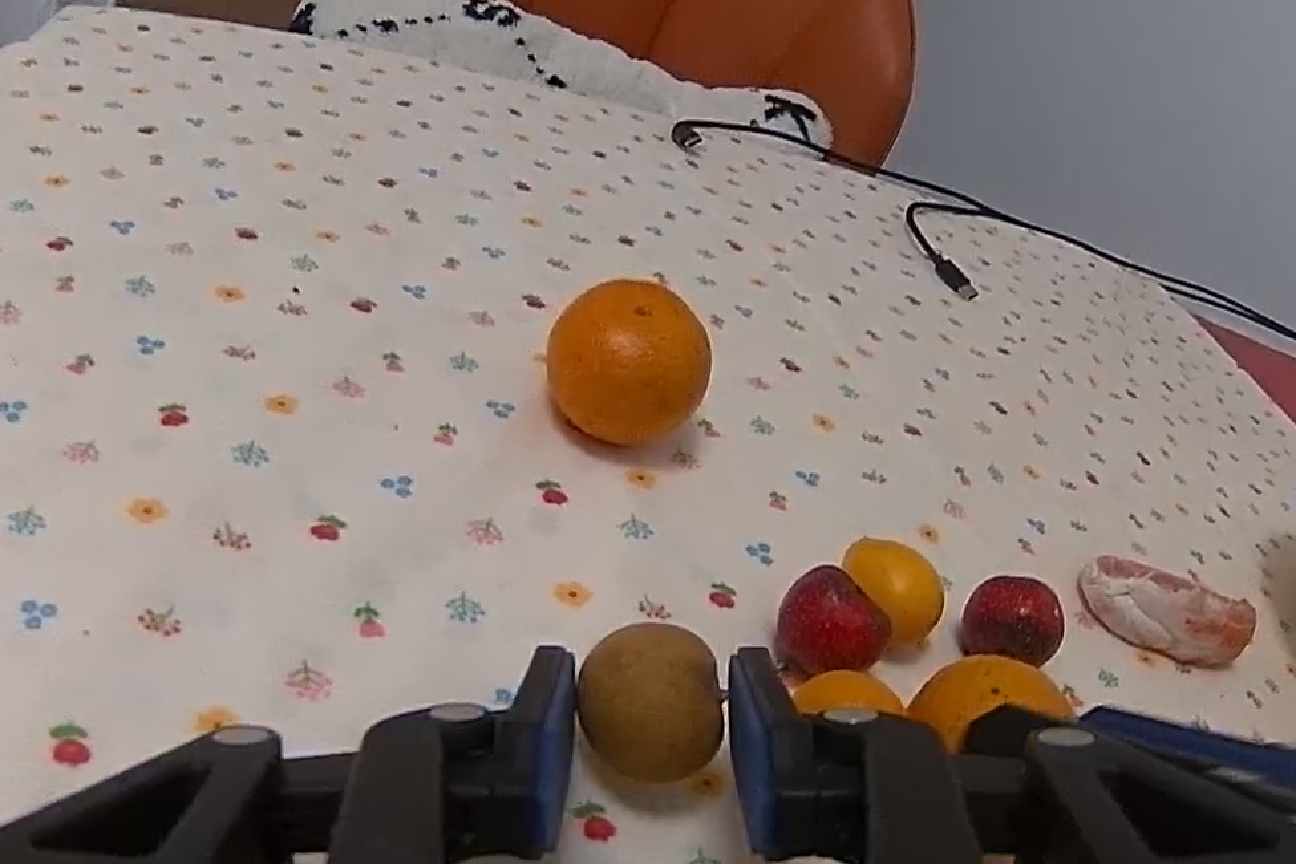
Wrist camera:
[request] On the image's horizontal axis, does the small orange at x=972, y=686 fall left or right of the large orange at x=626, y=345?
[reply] right
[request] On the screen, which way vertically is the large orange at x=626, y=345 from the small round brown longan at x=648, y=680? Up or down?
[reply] up
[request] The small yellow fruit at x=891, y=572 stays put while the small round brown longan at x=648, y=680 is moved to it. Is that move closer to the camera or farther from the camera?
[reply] farther
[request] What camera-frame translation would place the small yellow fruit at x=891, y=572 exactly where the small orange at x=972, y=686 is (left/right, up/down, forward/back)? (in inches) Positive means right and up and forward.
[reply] [0.2, -0.6, -1.8]
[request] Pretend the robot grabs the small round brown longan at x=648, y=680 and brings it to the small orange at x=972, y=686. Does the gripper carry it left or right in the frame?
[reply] right
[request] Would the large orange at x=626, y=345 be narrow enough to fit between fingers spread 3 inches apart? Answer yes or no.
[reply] Yes.
